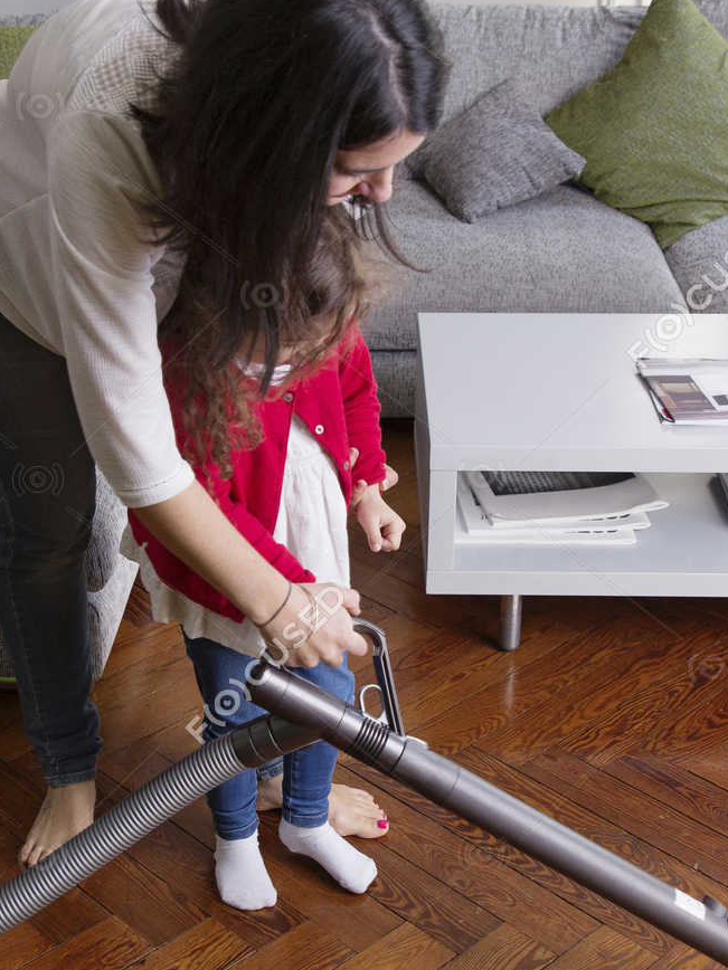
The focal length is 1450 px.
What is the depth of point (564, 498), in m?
1.984
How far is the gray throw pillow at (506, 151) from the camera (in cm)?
276.6
